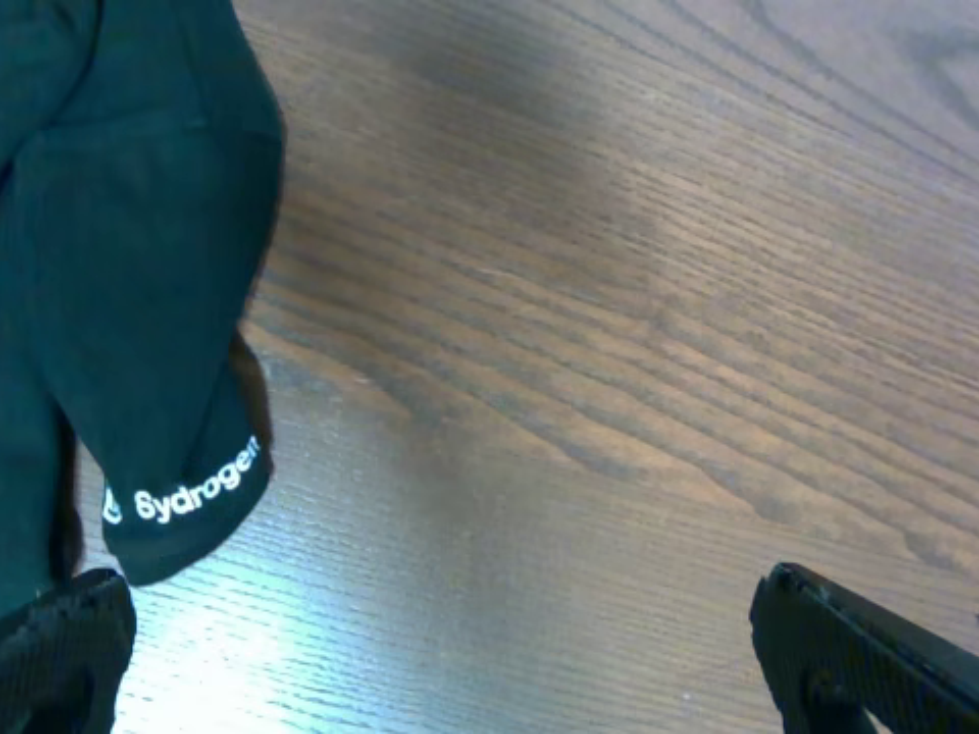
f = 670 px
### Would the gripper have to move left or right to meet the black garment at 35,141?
left

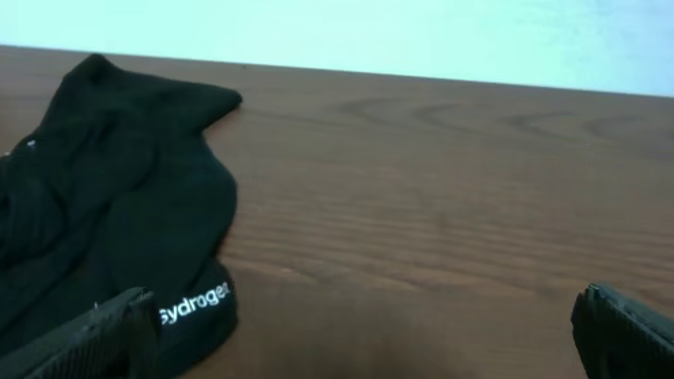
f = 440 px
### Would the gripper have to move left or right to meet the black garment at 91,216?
left

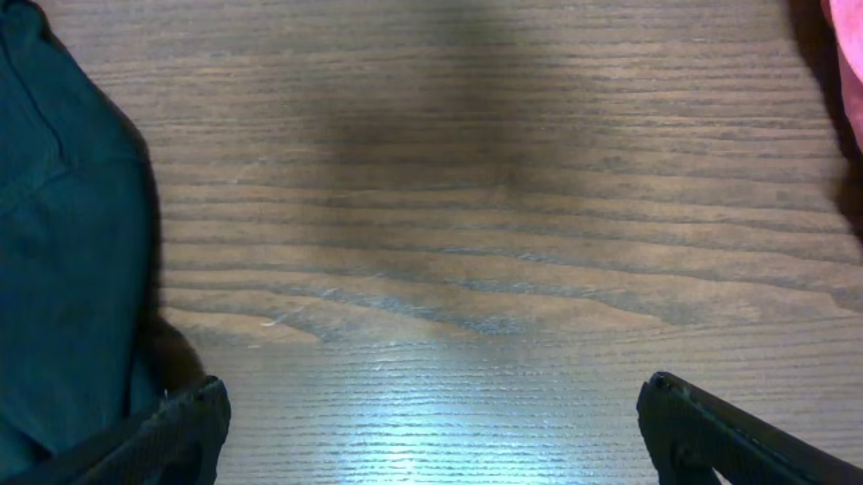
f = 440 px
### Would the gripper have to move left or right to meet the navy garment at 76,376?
left

